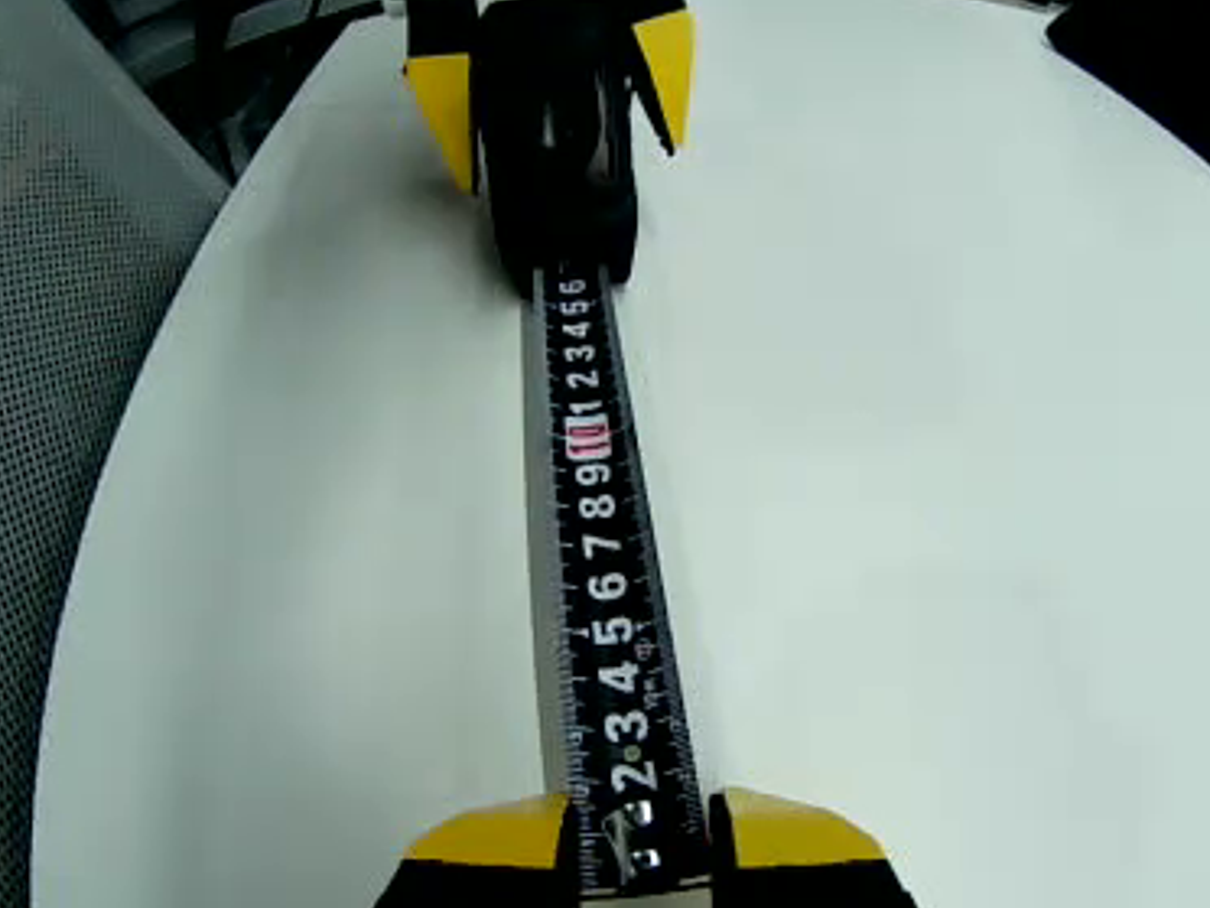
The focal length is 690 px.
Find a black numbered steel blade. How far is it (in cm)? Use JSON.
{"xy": [639, 805], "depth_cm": 11.8}
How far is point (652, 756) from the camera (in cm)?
12.4
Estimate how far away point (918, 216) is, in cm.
24.2
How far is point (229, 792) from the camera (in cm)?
12.7
